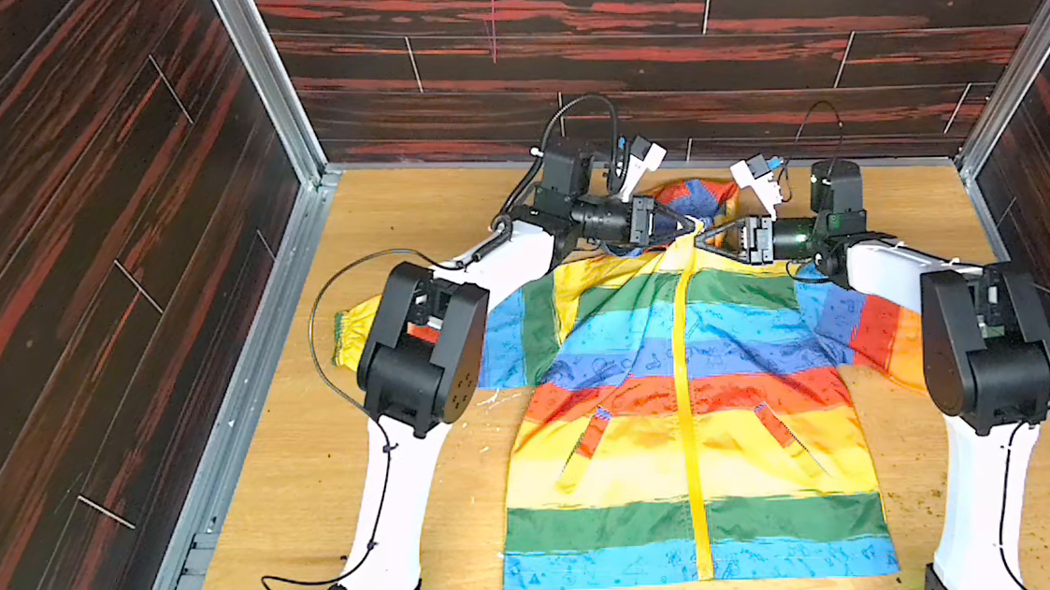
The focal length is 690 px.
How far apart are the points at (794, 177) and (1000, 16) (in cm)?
44.2
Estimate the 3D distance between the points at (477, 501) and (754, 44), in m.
0.761
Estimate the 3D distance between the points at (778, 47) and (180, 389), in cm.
97.3
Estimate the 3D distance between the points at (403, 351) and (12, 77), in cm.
45.1
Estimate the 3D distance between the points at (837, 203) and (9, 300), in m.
0.870
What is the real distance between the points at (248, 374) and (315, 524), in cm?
28.8
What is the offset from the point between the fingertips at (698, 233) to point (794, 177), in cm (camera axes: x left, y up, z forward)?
-12.4, 7.4, -1.2
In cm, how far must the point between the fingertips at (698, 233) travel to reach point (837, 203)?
18.0
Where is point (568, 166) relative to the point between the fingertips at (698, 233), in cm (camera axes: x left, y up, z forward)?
16.8, 7.9, -9.9
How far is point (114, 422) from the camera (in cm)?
77.6
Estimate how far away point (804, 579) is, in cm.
80.4
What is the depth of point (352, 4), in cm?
100.4
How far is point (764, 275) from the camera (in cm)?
102.0
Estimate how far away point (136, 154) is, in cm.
80.7
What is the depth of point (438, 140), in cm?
122.6
